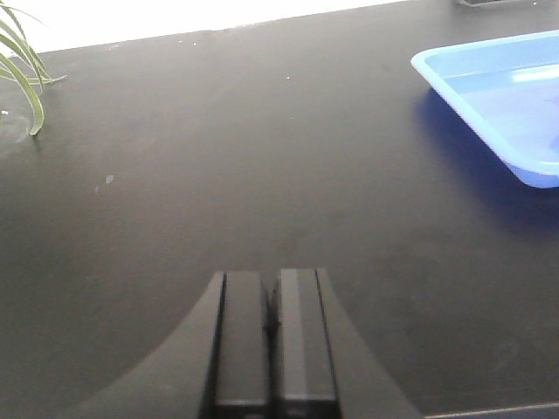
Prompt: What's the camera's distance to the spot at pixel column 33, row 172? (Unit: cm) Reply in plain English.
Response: From where the picture was taken, the spot at pixel column 33, row 172 is about 44.9 centimetres away.

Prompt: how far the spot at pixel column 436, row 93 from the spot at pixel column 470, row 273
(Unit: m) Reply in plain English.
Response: Between the spot at pixel column 436, row 93 and the spot at pixel column 470, row 273, the distance is 0.258 metres.

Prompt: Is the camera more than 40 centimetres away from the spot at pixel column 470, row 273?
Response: No

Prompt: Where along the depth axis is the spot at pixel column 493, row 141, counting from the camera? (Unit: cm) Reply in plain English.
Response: Seen from the camera, the spot at pixel column 493, row 141 lies at a depth of 33.0 centimetres.

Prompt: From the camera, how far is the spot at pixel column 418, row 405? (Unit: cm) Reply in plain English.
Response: The spot at pixel column 418, row 405 sits 20.7 centimetres from the camera.

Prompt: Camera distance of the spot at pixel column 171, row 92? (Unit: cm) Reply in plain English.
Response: The z-distance from the camera to the spot at pixel column 171, row 92 is 58.2 centimetres.

